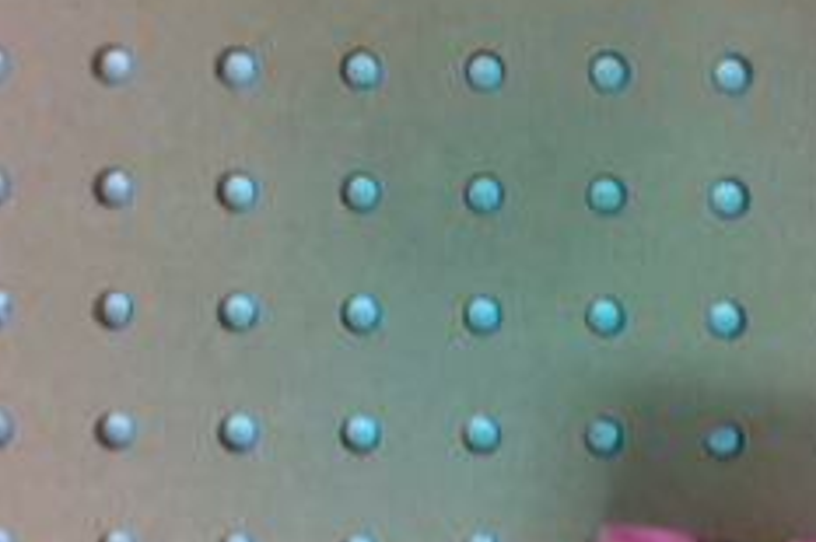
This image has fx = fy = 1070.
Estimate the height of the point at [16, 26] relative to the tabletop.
Its height is 0.000 m.
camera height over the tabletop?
The camera is at 0.220 m.
